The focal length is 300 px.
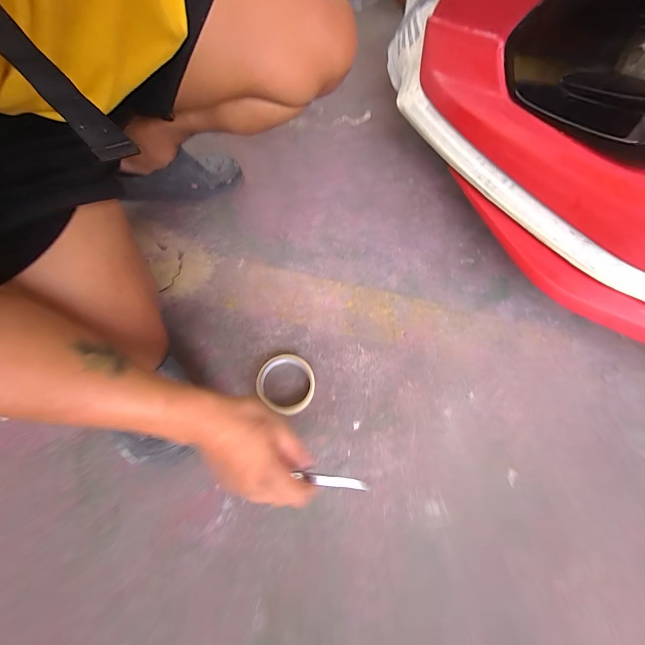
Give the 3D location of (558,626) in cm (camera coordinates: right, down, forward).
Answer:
(28.3, 36.4, 35.7)

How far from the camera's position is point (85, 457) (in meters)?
0.42

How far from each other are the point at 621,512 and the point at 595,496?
0.03 meters

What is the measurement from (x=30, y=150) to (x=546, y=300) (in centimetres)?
84.2

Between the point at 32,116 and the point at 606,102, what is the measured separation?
2.271 ft

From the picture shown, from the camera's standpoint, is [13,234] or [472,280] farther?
[472,280]

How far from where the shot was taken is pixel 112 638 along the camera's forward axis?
1.102 feet

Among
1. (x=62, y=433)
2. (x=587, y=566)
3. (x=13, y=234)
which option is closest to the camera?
(x=13, y=234)

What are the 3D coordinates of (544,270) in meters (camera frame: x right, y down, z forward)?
(0.282, -0.067, 0.378)

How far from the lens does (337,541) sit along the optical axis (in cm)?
38.3

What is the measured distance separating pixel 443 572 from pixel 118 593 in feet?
1.30

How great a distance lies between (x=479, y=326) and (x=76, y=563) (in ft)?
2.22

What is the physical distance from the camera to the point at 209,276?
0.58 m

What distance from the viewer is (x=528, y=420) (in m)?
0.46

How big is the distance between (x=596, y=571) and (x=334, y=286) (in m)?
0.54

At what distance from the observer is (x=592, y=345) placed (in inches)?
20.66

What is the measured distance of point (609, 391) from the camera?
1.601 ft

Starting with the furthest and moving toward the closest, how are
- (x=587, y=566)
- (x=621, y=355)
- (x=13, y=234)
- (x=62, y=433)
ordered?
(x=621, y=355) → (x=62, y=433) → (x=587, y=566) → (x=13, y=234)

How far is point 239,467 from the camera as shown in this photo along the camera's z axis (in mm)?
297

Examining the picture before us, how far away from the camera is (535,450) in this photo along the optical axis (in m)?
0.44

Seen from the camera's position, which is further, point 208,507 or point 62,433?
point 62,433

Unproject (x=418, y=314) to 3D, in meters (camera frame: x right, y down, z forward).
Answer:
(0.175, -0.014, 0.544)

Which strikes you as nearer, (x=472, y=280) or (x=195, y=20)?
(x=195, y=20)
